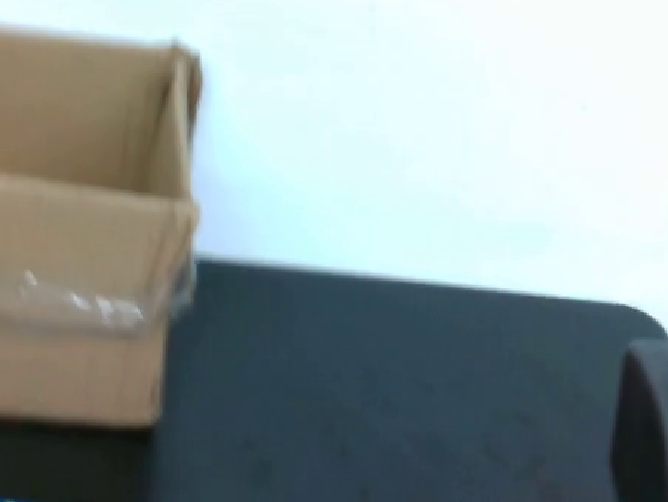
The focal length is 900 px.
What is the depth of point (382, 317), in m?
0.705
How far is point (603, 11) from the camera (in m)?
0.649
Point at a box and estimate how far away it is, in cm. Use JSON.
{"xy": [28, 213], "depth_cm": 44.5}
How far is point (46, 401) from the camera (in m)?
0.542
